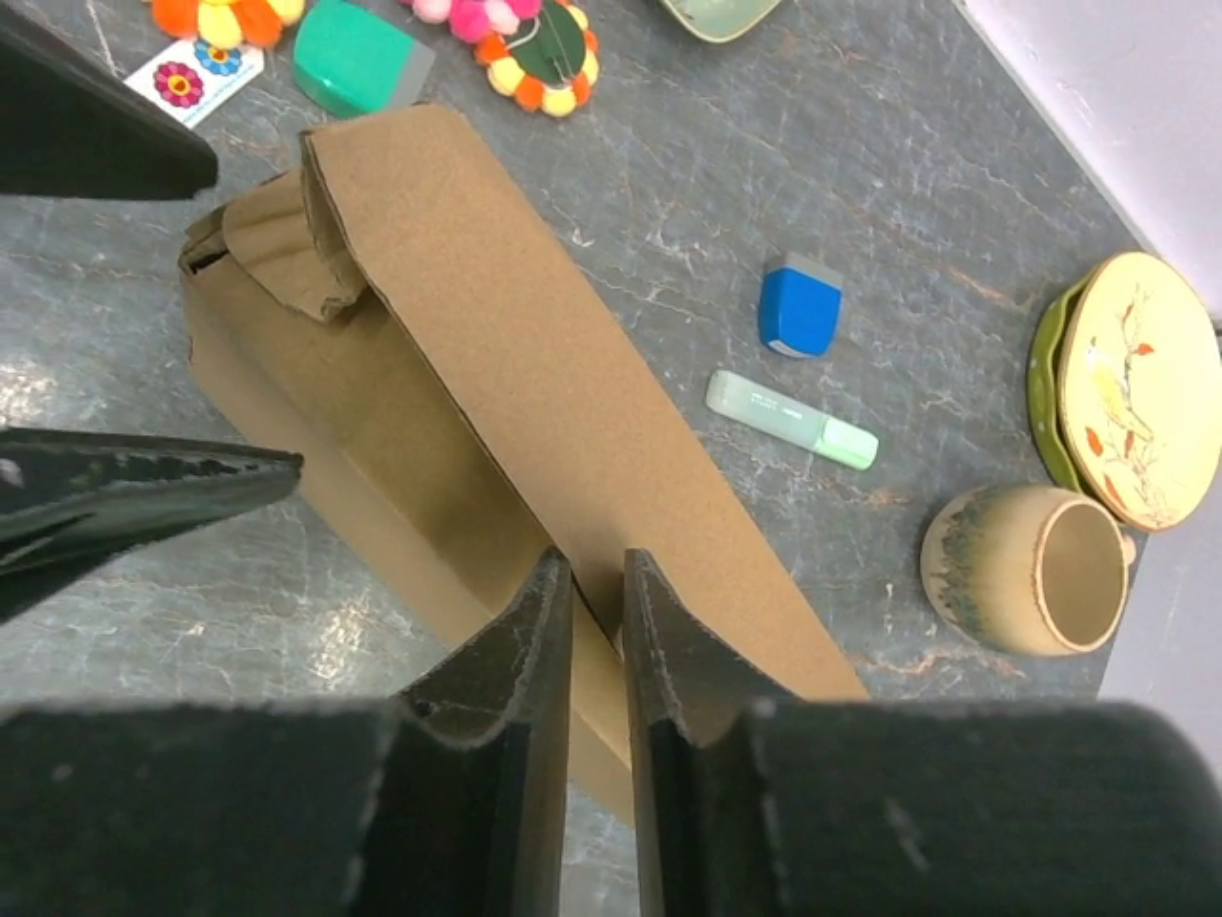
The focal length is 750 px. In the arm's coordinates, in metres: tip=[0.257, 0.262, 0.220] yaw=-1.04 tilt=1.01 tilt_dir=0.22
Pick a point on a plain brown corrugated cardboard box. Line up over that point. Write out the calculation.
Plain brown corrugated cardboard box: at (447, 291)
Spot straight below the gripper: (598, 564)
Gap right in the picture ≈ -0.033 m
Gap up in the picture ≈ 0.049 m
Picture right, in the arm's axes = (cos(yaw), sin(yaw)) = (cos(-1.04), sin(-1.04)) = (0.506, -0.862)
Picture up, in the arm's axes = (-sin(yaw), cos(yaw)) = (0.862, 0.506)
Move = gap right × picture right + gap up × picture up = -0.033 × (0.506, -0.862) + 0.049 × (0.862, 0.506) = (0.026, 0.053) m
Target = tip + move = (0.257, 0.262) + (0.026, 0.053) = (0.283, 0.315) m
Length of the move = √(0.026² + 0.053²) = 0.059 m
Lined up already (within 0.02 m)? 0.059 ≥ 0.02, so no
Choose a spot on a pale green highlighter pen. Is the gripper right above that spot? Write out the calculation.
Pale green highlighter pen: at (739, 400)
Spot straight below the gripper: (598, 564)
Gap right in the picture ≈ 0.176 m
Gap up in the picture ≈ 0.072 m
Picture right, in the arm's axes = (cos(yaw), sin(yaw)) = (cos(-1.04), sin(-1.04)) = (0.506, -0.862)
Picture up, in the arm's axes = (-sin(yaw), cos(yaw)) = (0.862, 0.506)
Move = gap right × picture right + gap up × picture up = 0.176 × (0.506, -0.862) + 0.072 × (0.862, 0.506) = (0.151, -0.115) m
Target = tip + move = (0.257, 0.262) + (0.151, -0.115) = (0.408, 0.147) m
Length of the move = √(0.151² + (-0.115)²) = 0.190 m
Lined up (within 0.02 m)? 0.190 ≥ 0.02, so no
